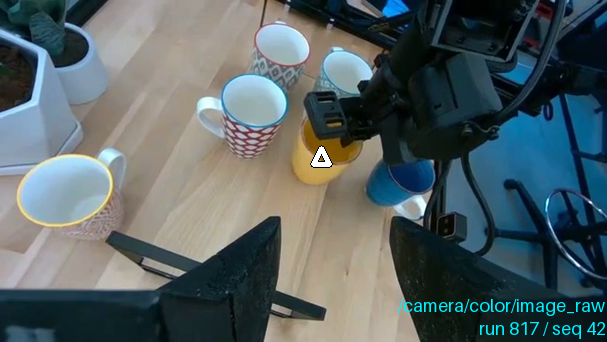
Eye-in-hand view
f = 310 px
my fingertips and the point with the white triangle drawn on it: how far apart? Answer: 33.1 centimetres.
